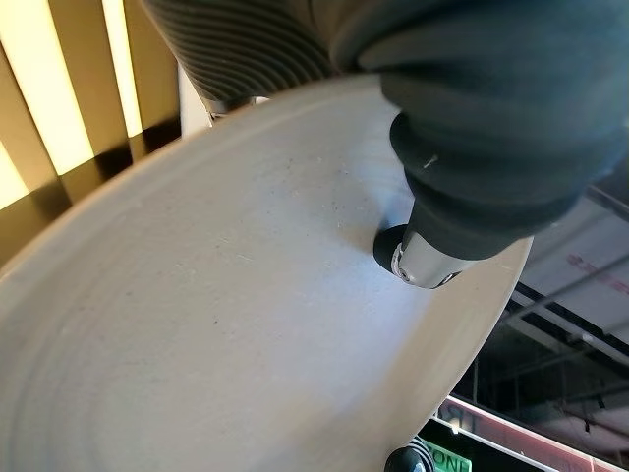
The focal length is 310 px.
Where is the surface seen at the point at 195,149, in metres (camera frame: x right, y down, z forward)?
(-0.024, -0.020, 0.059)

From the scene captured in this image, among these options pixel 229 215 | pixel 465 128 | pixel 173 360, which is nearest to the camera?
pixel 465 128

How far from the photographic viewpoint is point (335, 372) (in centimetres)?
16.7

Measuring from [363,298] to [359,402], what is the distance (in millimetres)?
83

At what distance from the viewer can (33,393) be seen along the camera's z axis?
7.5 cm

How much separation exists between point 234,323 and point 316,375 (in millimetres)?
66

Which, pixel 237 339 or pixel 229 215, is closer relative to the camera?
pixel 229 215

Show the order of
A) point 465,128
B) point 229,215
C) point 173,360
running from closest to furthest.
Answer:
point 465,128
point 229,215
point 173,360

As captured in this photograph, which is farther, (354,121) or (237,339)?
(237,339)

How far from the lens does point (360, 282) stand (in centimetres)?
13.6

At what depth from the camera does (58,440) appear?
0.087 m

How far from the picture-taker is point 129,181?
5.7 centimetres

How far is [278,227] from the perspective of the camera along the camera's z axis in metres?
0.092

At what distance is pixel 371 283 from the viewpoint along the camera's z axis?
5.53 inches

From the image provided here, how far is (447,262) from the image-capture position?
93 mm

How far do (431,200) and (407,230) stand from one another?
0.105 ft

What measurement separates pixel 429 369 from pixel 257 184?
17.3cm

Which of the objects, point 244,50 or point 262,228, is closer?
point 244,50

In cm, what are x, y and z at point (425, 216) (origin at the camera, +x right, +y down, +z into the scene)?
(2.8, -1.0, 8.0)

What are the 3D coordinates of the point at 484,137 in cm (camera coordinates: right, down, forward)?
(2.7, -1.9, 5.0)

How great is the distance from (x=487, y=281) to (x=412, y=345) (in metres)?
0.057

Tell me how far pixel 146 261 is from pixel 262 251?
0.110ft

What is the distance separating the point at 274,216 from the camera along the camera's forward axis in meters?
0.088
